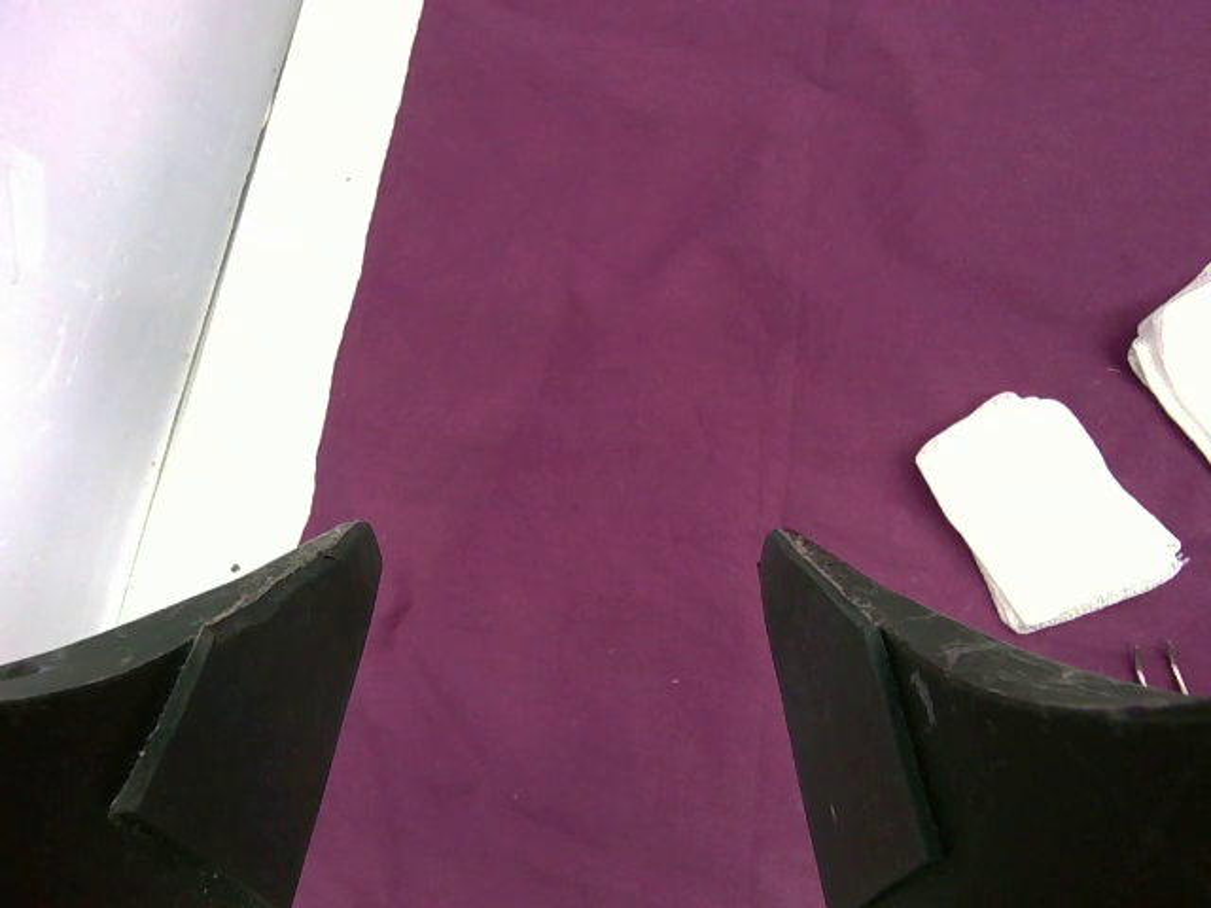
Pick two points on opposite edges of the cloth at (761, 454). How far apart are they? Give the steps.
True size ≈ 32.1 cm
Edges: (320, 454), (1198, 454)
Apparent size = 1198 - 320 = 878 px
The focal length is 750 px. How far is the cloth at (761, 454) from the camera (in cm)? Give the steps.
Depth = focal length · true size / apparent size = 750 · 32.1 / 878 = 27.4 cm
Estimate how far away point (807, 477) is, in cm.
26.6
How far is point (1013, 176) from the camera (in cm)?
27.3
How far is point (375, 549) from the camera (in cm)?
15.4
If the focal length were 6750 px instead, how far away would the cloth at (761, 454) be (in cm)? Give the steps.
Depth = focal length · true size / apparent size = 6750 · 32.1 / 878 = 246.8 cm
